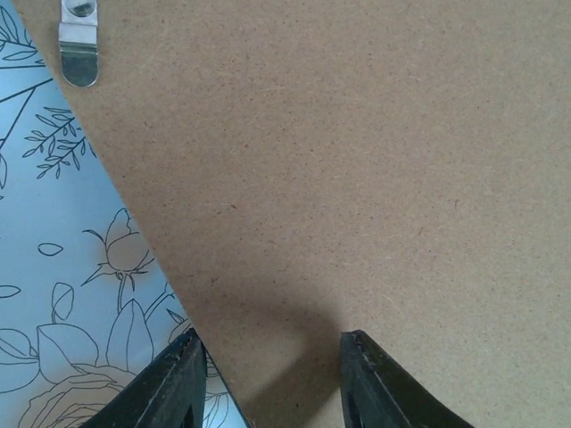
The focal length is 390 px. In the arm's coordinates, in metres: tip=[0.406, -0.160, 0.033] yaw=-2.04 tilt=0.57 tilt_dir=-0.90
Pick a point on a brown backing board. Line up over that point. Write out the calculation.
Brown backing board: at (370, 152)
Spot straight below the gripper: (271, 350)
Offset right in the picture ≈ 0.030 m
Offset up in the picture ≈ 0.052 m
Picture right, in the arm's axes = (cos(yaw), sin(yaw)) = (cos(-2.04), sin(-2.04)) = (-0.452, -0.892)
Picture up, in the arm's axes = (-sin(yaw), cos(yaw)) = (0.892, -0.452)
Move = offset right * picture right + offset up * picture up = 0.030 * (-0.452, -0.892) + 0.052 * (0.892, -0.452) = (0.033, -0.050) m
Target = tip + move = (0.406, -0.160) + (0.033, -0.050) = (0.439, -0.210) m
Distance to move = sqrt(0.033^2 + (-0.050)^2) = 0.060 m
Lined up to begin with (within 0.02 m)? 0.060 >= 0.02, so no
